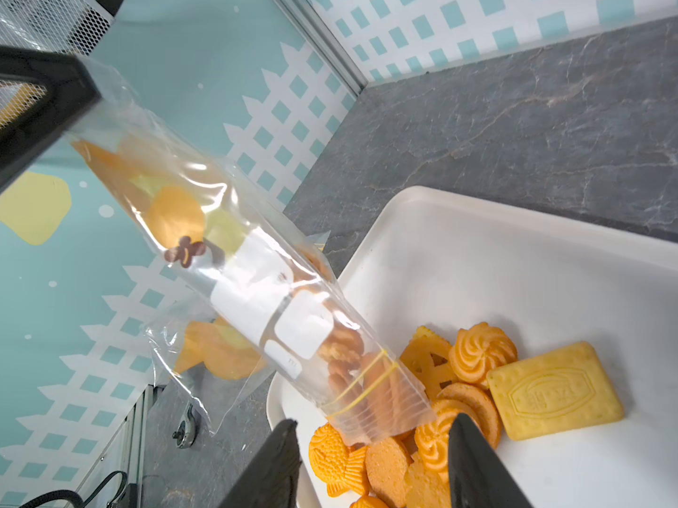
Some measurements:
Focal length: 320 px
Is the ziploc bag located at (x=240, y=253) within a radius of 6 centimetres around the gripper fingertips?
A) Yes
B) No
B) No
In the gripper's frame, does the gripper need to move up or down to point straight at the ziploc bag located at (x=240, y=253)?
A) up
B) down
A) up
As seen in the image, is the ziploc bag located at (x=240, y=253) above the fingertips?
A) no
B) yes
B) yes
